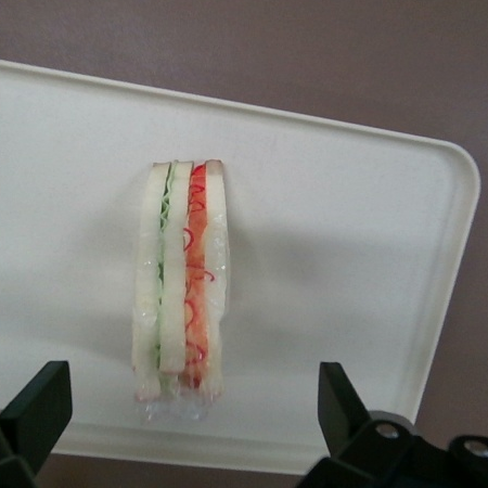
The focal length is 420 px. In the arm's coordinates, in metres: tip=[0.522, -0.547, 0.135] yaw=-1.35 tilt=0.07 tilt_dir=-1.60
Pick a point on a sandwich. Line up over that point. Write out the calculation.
Sandwich: pixel (179, 282)
Spot straight below the gripper: (198, 317)
Error right in the image ≈ -0.008 m
Error up in the image ≈ 0.017 m
Image right, in the arm's axes = (cos(yaw), sin(yaw)) = (cos(-1.35), sin(-1.35)) = (0.219, -0.976)
Image up, in the arm's axes = (-sin(yaw), cos(yaw)) = (0.976, 0.219)
Move = error right * image right + error up * image up = -0.008 * (0.219, -0.976) + 0.017 * (0.976, 0.219) = (0.015, 0.012) m
New position = tip + move = (0.522, -0.547) + (0.015, 0.012) = (0.537, -0.535) m
Distance to move = sqrt(0.015^2 + 0.012^2) = 0.019 m
Lined up to begin with (within 0.02 m)? 0.019 < 0.02, so yes
